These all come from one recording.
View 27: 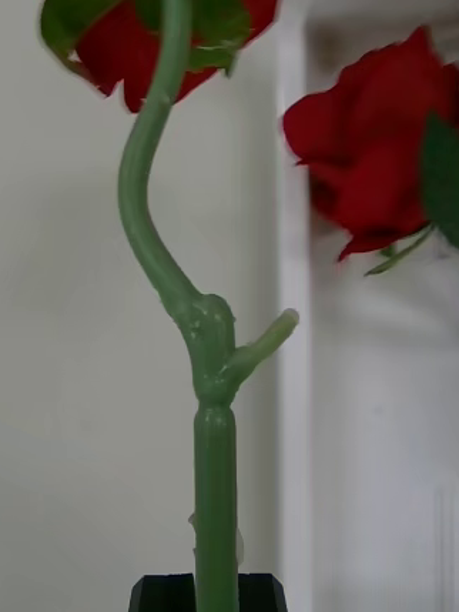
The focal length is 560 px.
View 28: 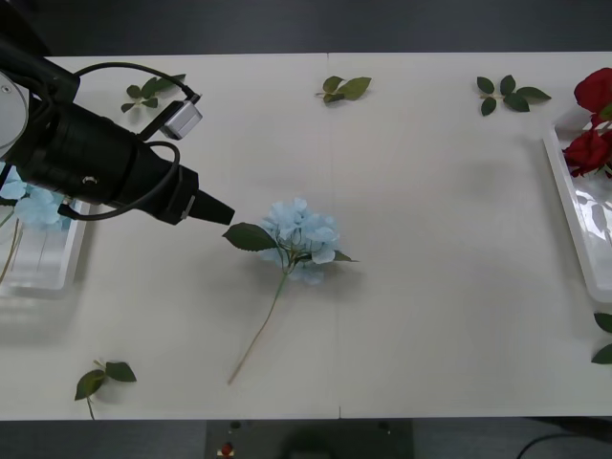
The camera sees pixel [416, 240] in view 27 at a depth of 265 millimetres.
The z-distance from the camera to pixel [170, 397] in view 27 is 298 millimetres.
